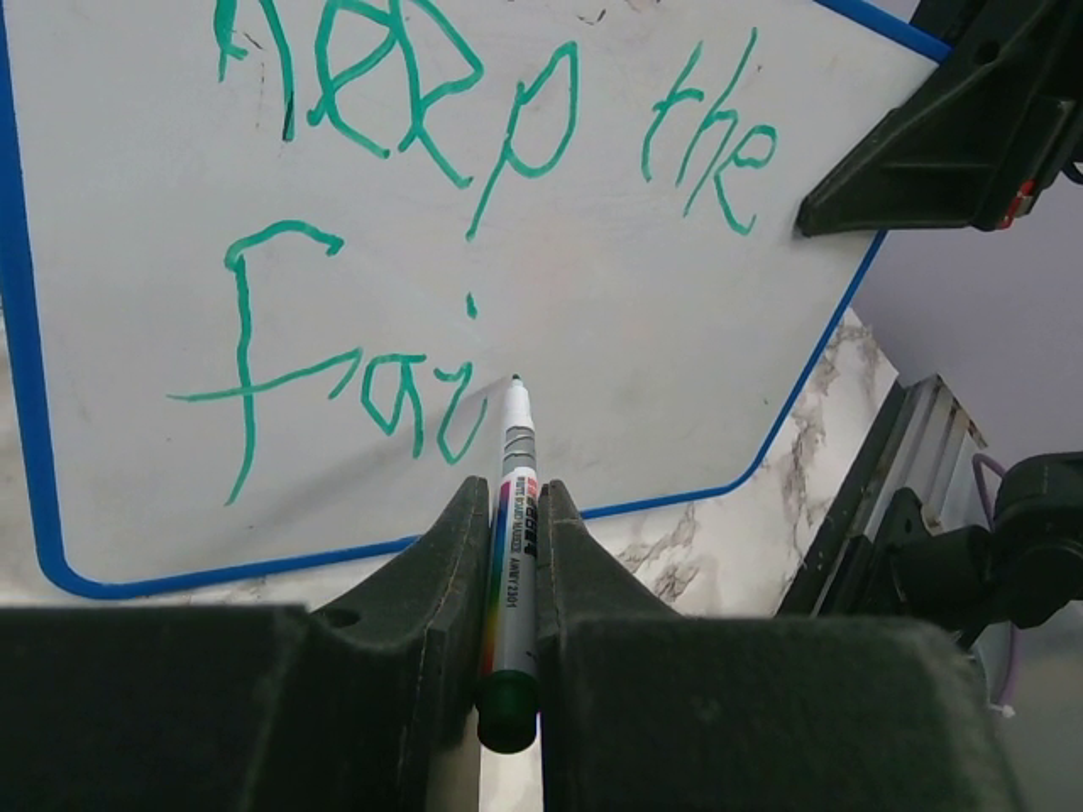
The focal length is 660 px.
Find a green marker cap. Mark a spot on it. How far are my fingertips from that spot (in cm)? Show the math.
Where the fingertips would meet: at (517, 498), depth ~ 14.9 cm
Green marker cap: at (510, 692), depth ~ 9.1 cm
Ahead = object depth - fingertip depth = 9.1 - 14.9 = -5.8 cm
Right of the fingertips ~ 0.1 cm
Down from the fingertips ~ 2.0 cm
Straight-line distance = sqrt(ahead**2 + right**2 + down**2) = sqrt((-5.8)**2 + 0.1**2 + 2.0**2) = 6.1 cm
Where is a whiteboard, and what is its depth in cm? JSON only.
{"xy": [317, 219], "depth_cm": 16.1}
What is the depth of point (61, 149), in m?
0.129
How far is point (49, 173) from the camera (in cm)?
13.0
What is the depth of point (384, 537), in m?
0.239
